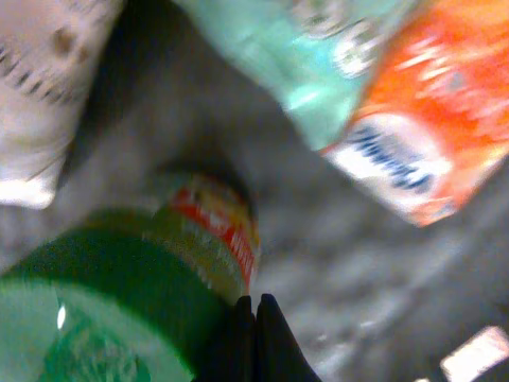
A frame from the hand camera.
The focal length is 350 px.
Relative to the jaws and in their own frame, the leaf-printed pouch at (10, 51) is 70 mm to the left, 65 mm up and 33 mm forward.
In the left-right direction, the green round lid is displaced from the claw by 30 mm to the left.
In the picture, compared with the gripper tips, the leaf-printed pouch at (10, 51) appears higher.
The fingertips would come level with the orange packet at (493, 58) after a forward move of 31 mm.
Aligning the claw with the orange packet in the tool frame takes 66 mm to the right and 63 mm up.
